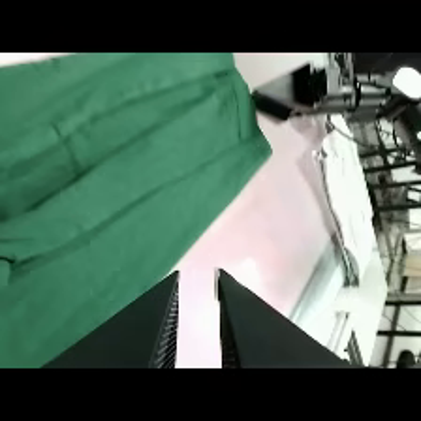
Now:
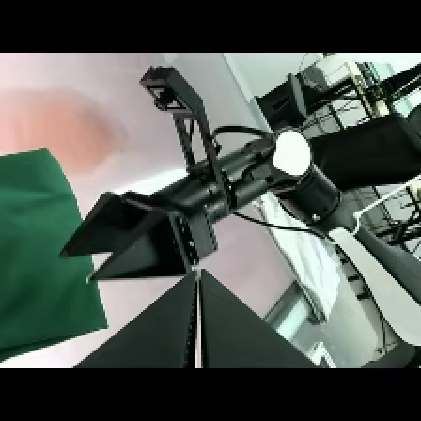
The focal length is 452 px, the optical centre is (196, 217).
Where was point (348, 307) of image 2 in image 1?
[372, 263]
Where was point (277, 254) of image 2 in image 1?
[327, 215]
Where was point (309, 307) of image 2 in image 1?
[345, 271]
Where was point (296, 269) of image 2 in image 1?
[342, 232]
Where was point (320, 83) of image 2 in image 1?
out of view
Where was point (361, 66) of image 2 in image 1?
out of view
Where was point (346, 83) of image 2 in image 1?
out of view
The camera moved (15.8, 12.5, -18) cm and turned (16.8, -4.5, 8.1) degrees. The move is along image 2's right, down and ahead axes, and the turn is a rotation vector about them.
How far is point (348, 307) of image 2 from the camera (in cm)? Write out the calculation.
Match in image 1: (372, 263)
Lens distortion: small
With the camera's turn undone = (372, 263) rotated by (-16.8, 4.5, -8.1) degrees = (444, 377)
Shift in x = 444 - 348 = 96 px
Pixels from centre = 444 - 196 = 248 px
Depth = (focal length × move right - pixels from centre × move ahead) / shift = (452 × 15.8 - 248 × (-18)) / 96 = (7141.6 - (-4464)) / 96 = 11605.6 / 96 = 120.9 cm
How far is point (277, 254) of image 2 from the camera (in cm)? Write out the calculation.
Match in image 1: (327, 215)
Lens distortion: small
With the camera's turn undone = (327, 215) rotated by (-16.8, 4.5, -8.1) degrees = (380, 330)
Shift in x = 380 - 277 = 103 px
Pixels from centre = 380 - 196 = 184 px
Depth = (focal length × move right - pixels from centre × move ahead) / shift = (452 × 15.8 - 184 × (-18)) / 103 = (7141.6 - (-3312)) / 103 = 10453.6 / 103 = 101.5 cm
